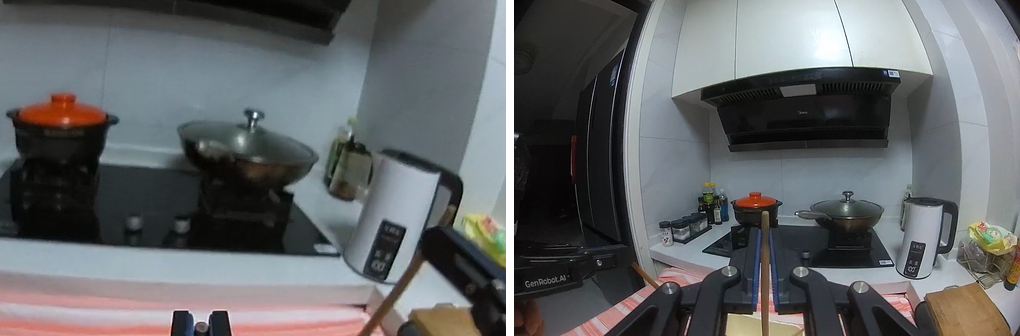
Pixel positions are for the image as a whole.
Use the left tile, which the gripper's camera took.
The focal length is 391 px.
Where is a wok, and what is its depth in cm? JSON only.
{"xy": [248, 157], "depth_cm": 73.6}
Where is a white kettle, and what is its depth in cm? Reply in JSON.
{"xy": [397, 220], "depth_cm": 65.3}
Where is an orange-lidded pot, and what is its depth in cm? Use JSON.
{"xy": [61, 128], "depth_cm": 71.3}
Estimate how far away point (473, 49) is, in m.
0.657
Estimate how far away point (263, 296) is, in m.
0.654
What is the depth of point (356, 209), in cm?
106.8
